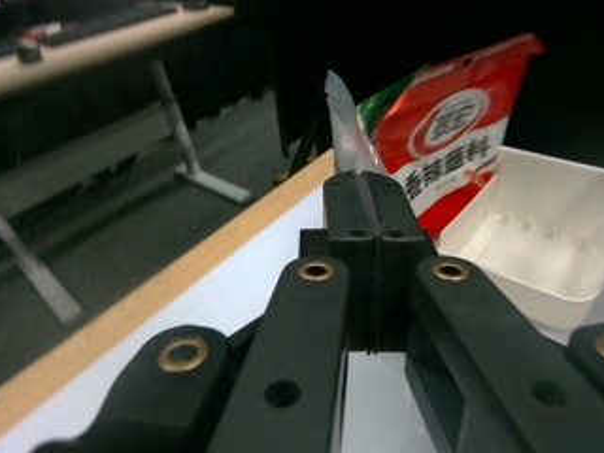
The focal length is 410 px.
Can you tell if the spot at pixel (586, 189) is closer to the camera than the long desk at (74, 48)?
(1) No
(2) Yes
2

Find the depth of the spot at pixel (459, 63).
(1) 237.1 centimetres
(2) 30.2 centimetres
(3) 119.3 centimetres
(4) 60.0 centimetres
2

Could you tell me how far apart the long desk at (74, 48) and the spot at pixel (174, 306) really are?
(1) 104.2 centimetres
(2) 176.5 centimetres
1

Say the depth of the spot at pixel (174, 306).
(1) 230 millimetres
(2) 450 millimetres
2

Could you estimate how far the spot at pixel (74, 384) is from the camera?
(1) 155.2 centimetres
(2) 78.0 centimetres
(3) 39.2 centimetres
3

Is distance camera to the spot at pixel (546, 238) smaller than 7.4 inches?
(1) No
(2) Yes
1

